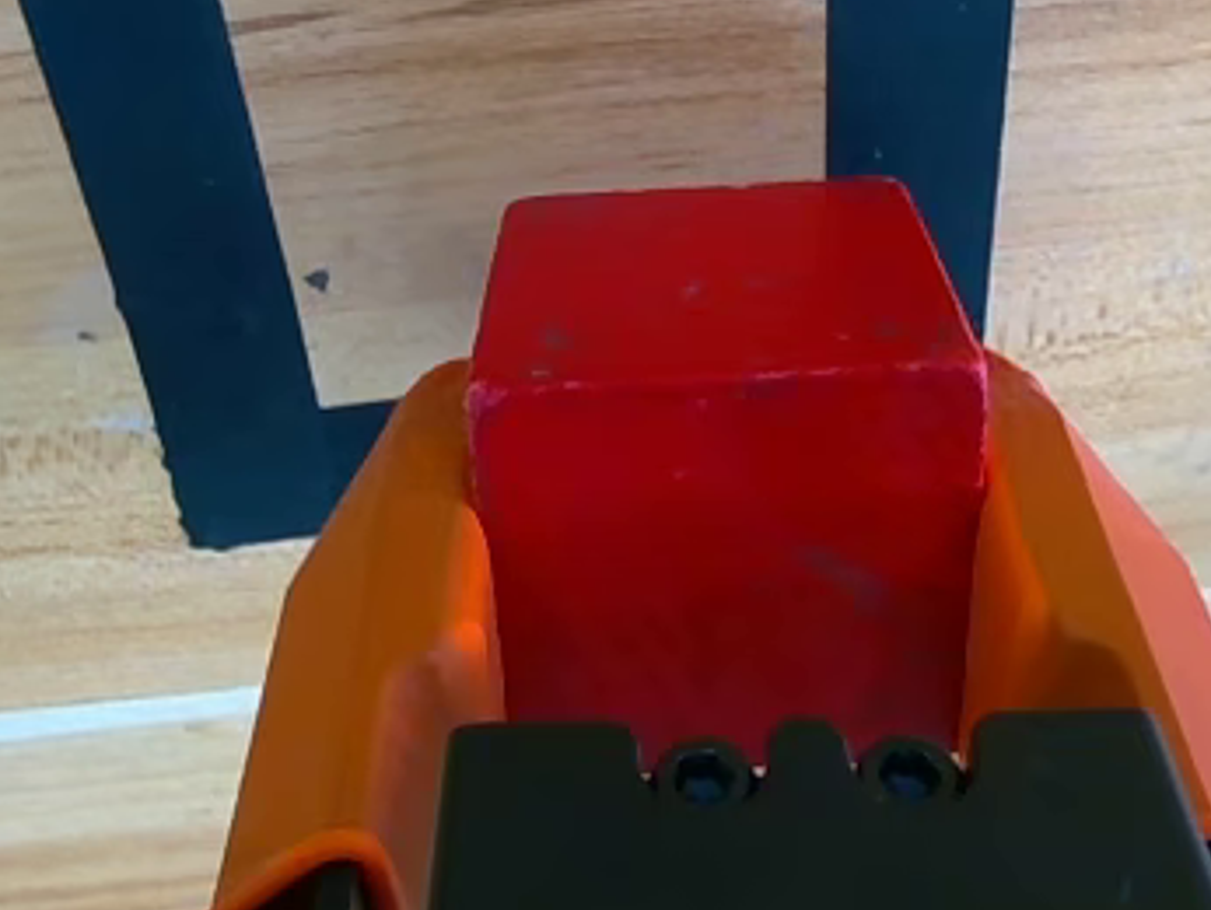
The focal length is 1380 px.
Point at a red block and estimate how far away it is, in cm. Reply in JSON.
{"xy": [726, 393], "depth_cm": 10.4}
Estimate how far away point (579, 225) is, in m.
0.127
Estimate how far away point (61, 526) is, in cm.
17.5
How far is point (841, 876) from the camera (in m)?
0.070
